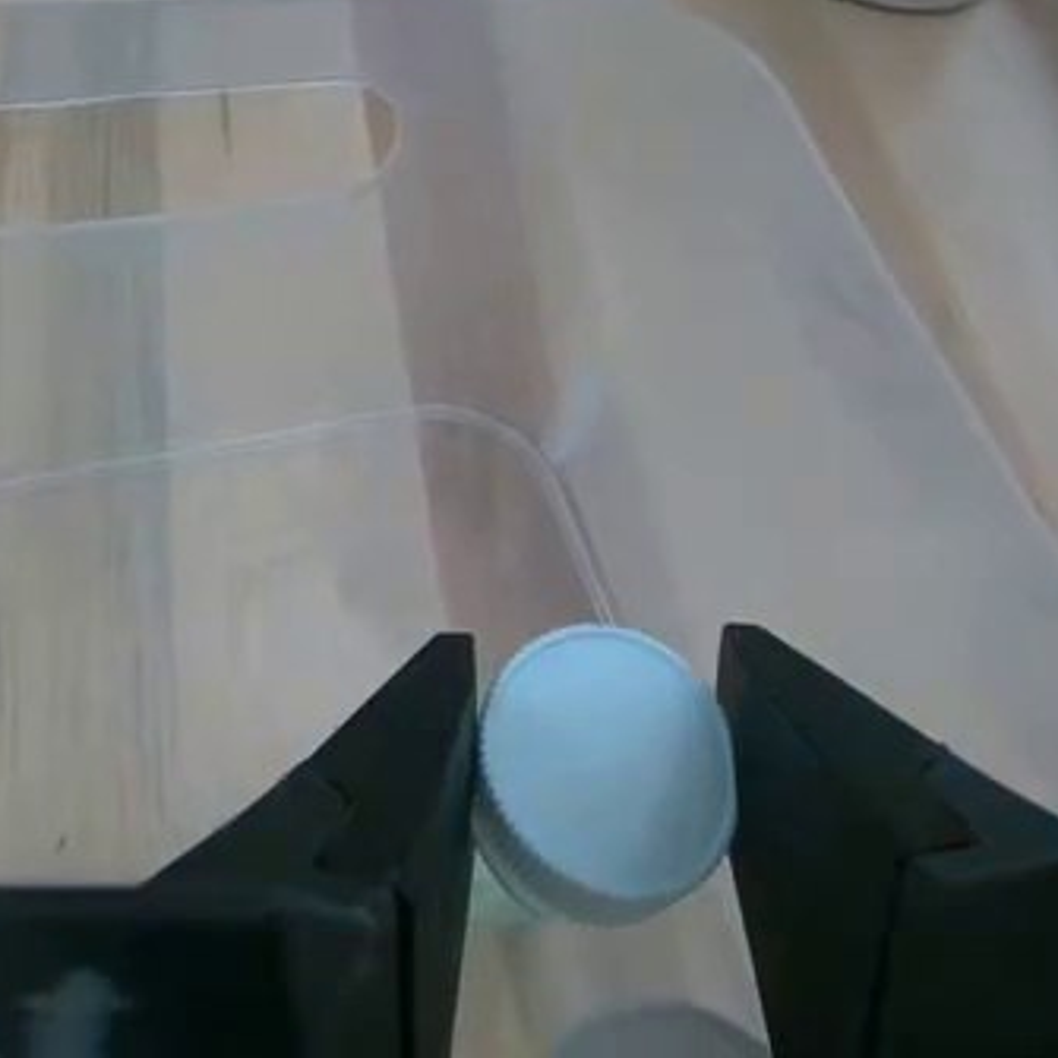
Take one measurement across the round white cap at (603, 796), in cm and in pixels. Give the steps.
Real size ≈ 2.6 cm
Opposite edges: (603, 626), (603, 926)
Size in the image = 926 - 626 = 300 px
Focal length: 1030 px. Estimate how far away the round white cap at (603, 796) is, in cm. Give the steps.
Depth = focal length * real size / size in the image = 1030 * 2.6 / 300 = 8.9 cm
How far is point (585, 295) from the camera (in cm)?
21.2
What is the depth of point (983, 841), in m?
0.061
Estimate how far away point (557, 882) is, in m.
0.084
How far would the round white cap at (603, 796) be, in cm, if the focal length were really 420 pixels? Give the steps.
Depth = focal length * real size / size in the image = 420 * 2.6 / 300 = 3.6 cm
